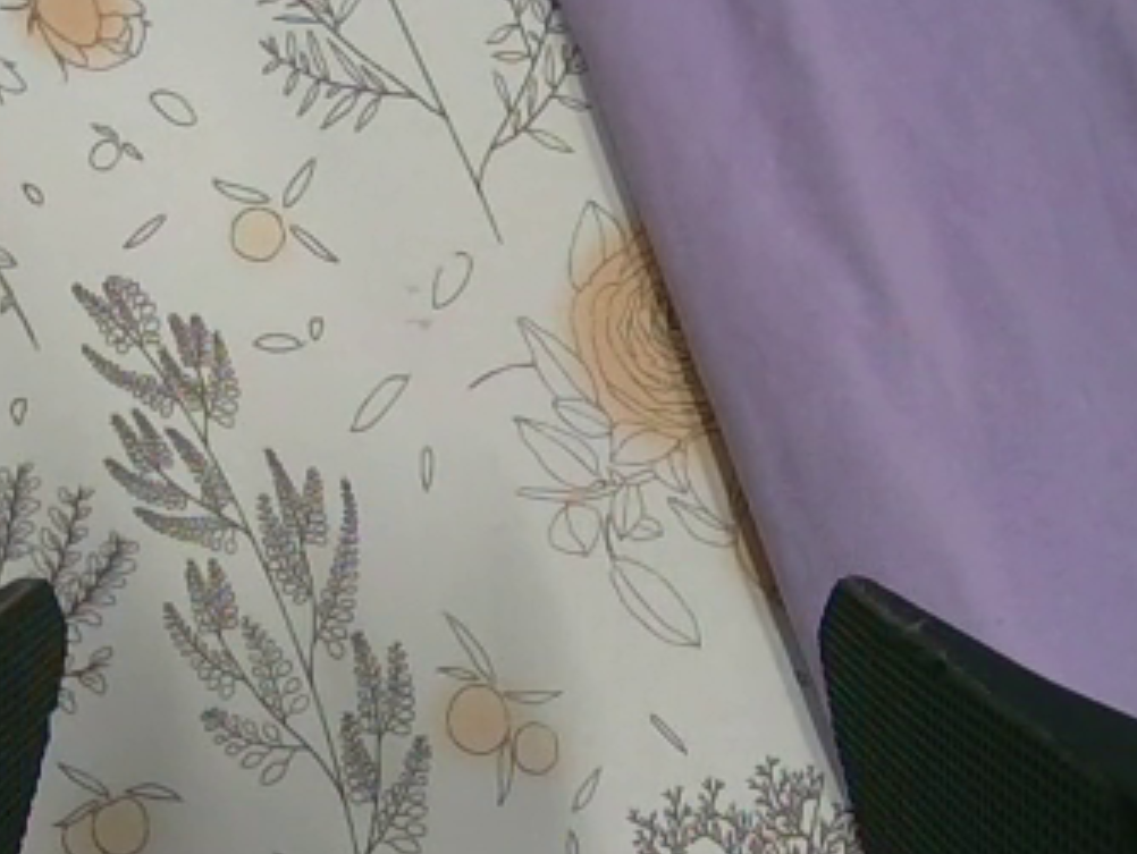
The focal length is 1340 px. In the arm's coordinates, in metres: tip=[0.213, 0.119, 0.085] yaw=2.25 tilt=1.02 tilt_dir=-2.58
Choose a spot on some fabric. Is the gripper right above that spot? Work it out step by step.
Fabric: at (1080, 304)
Where the gripper would land: (362, 615)
Error right in the picture ≈ 0.129 m
Error up in the picture ≈ 0.056 m
Picture right, in the arm's axes = (cos(yaw), sin(yaw)) = (cos(2.25), sin(2.25)) = (-0.628, 0.778)
Picture up, in the arm's axes = (-sin(yaw), cos(yaw)) = (-0.778, -0.628)
Move = error right × picture right + error up × picture up = 0.129 × (-0.628, 0.778) + 0.056 × (-0.778, -0.628) = (-0.125, 0.065) m
New position = tip + move = (0.213, 0.119) + (-0.125, 0.065) = (0.088, 0.184) m
Length of the move = √((-0.125)² + 0.065²) = 0.141 m
Lined up (within 0.02 m)? 0.141 ≥ 0.02, so no
